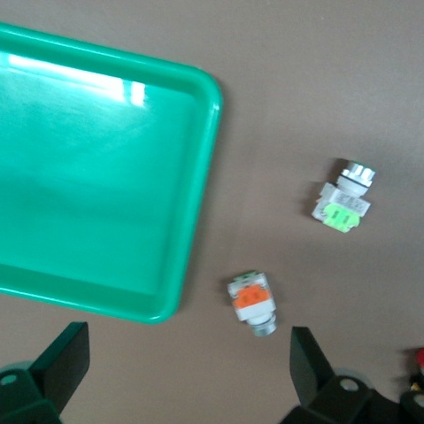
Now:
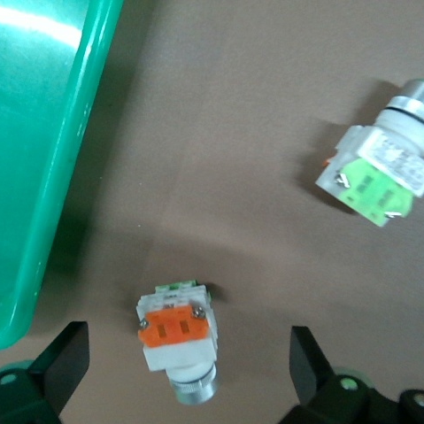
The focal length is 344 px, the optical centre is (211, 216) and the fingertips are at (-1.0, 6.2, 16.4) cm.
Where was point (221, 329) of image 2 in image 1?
[274, 294]
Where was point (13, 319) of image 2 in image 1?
[168, 305]
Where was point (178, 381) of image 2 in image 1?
[254, 325]
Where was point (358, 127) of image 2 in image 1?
[329, 184]
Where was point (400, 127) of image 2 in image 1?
[347, 185]
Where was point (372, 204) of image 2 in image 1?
[340, 223]
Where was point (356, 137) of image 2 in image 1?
[328, 191]
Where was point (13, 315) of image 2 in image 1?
[169, 303]
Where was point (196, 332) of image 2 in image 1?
[262, 297]
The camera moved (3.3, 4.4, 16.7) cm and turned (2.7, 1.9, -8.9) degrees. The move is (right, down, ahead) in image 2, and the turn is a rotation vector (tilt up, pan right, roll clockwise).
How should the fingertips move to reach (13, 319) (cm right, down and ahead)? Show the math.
Match in image 1: (168, 305)
Lens distortion: small
Corrected for the turn = (168, 305) rotated by (-2.7, -1.9, 8.9) degrees = (141, 314)
Parallax in x = 141 − 13 = 128 px
Pixels from centre = 141 − 211 = -70 px
Depth = (focal length × move right − pixels from centre × move ahead) ÷ parallax = (344 × 3.3 − (-70) × 16.7) ÷ 128 = (1135.2 − (-1169)) ÷ 128 = 2304.2 ÷ 128 = 18.0 cm
Right of the camera = (x − centre x) × depth ÷ focal length = (13 − 211) × 18.0 ÷ 344 = -10.4 cm
Down from the camera = (y − centre y) × depth ÷ focal length = (319 − 216) × 18.0 ÷ 344 = 5.4 cm
Offset = (right, down, depth) − fingertips = (-10.4, 5.4, 18.0) − (-1.0, 6.2, 16.4) = (-9.4, -0.8, 1.6) cm
Between the fingers? no
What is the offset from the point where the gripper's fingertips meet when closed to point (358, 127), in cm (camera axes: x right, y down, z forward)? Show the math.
Match in image 1: (329, 184)
Lens distortion: small
Corrected for the turn = (329, 184) rotated by (-2.7, -1.9, 8.9) degrees = (318, 218)
Parallax in y = 218 − 127 = 91 px
Pixels from centre = 218 − 216 = 2 px
Depth = (focal length × move down − pixels from centre × move ahead) ÷ parallax = (344 × 4.4 − 2 × 16.7) ÷ 91 = (1513.6 − 33.4) ÷ 91 = 1480.2 ÷ 91 = 16.3 cm
Right of the camera = (x − centre x) × depth ÷ focal length = (358 − 211) × 16.3 ÷ 344 = 7.0 cm
Down from the camera = (y − centre y) × depth ÷ focal length = (127 − 216) × 16.3 ÷ 344 = -4.2 cm
Offset = (right, down, depth) − fingertips = (7.0, -4.2, 16.3) − (-1.0, 6.2, 16.4) = (8.0, -10.4, -0.1) cm
Between the fingers? no
